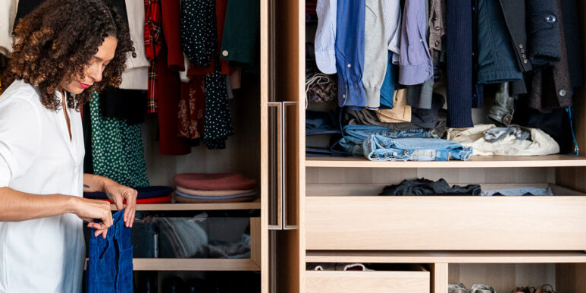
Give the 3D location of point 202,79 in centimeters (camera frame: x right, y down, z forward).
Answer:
(-33, -24, 236)

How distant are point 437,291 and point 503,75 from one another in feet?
2.47

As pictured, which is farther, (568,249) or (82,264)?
(568,249)

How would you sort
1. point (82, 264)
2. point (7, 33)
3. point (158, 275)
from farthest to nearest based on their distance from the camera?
point (158, 275) → point (7, 33) → point (82, 264)

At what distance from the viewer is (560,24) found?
2.27 metres

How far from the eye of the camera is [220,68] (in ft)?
7.52

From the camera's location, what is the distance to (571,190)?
8.24 ft

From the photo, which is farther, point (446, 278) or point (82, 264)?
point (446, 278)

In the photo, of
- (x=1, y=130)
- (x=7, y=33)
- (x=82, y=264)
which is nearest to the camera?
(x=1, y=130)

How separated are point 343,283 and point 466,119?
27.6 inches

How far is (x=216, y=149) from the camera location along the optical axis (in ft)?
9.01

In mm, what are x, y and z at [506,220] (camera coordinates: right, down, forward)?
(701, 243, 2250)

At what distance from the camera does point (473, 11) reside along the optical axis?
235cm

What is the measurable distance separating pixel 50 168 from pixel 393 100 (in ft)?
4.34

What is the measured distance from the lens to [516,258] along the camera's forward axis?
2.25 metres

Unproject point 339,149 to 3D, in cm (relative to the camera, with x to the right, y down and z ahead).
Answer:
(17, 1, 252)

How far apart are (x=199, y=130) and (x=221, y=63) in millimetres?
274

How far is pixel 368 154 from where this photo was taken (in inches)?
91.1

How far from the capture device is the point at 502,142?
98.2 inches

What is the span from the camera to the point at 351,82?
2.26 meters

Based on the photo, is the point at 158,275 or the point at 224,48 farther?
the point at 158,275

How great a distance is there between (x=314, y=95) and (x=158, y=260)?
79 centimetres

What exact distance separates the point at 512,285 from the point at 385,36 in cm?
121
